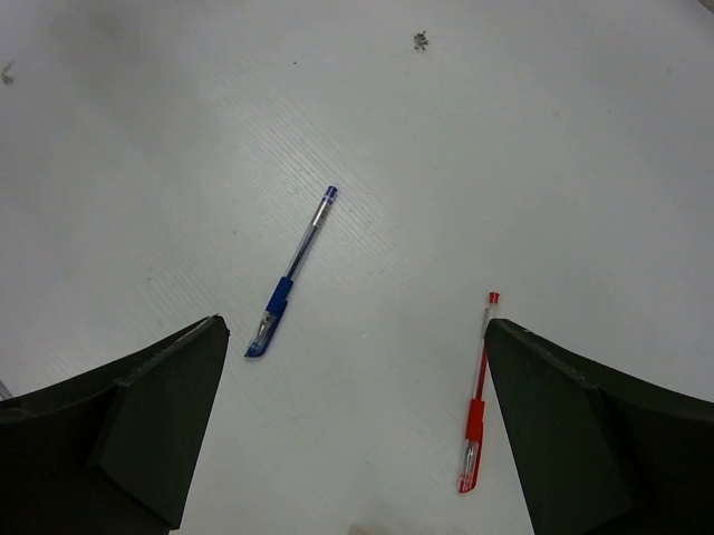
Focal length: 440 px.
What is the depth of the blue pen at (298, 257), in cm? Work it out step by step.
Real size: about 14.5 cm
Edge pixels: (253, 357), (331, 186)
Apparent size = sqrt((331 - 253)^2 + (357 - 186)^2) = 188 px
Depth = focal length * real size / apparent size = 440 * 14.5 / 188 = 33.9 cm
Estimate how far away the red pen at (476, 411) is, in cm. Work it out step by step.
Real size: about 14.7 cm
Edge pixels: (466, 491), (492, 292)
Apparent size = sqrt((492 - 466)^2 + (491 - 292)^2) = 201 px
Depth = focal length * real size / apparent size = 440 * 14.7 / 201 = 32.2 cm
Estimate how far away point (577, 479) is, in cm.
8.7
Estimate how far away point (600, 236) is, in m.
0.368
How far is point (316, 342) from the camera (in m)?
0.330
